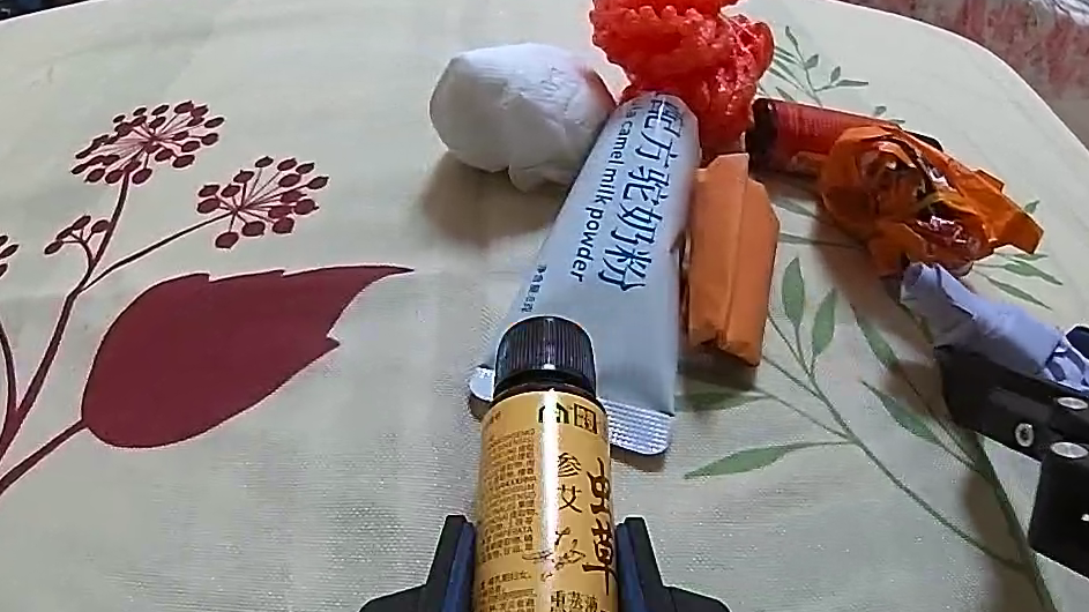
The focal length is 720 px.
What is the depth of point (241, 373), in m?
0.152
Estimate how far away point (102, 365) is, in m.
0.150
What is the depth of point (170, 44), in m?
0.264
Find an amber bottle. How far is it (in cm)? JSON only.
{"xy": [546, 545], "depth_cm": 10.5}
